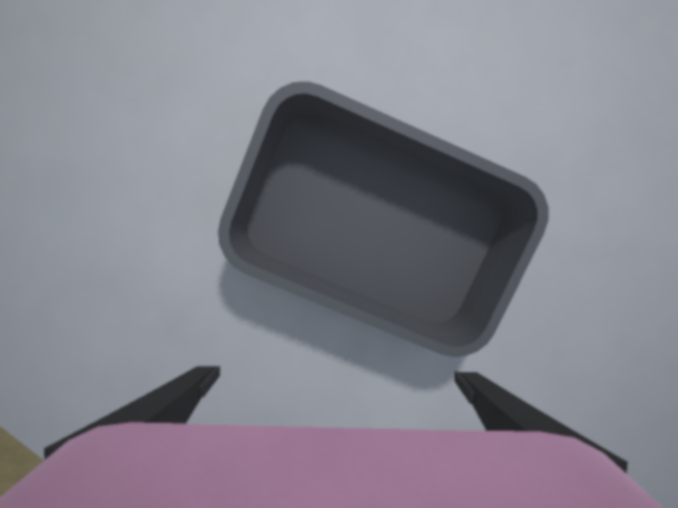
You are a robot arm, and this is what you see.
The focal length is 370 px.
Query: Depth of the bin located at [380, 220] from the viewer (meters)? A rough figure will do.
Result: Its depth is about 0.30 meters.
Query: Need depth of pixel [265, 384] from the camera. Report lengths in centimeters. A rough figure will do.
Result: Somewhere near 32 centimeters.
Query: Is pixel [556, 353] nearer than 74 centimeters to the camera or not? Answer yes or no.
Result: Yes
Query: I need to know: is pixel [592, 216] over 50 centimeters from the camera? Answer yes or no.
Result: No
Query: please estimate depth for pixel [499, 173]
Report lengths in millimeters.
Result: Its depth is about 247 millimeters.
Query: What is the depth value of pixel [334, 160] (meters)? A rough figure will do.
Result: Looks like 0.30 meters.
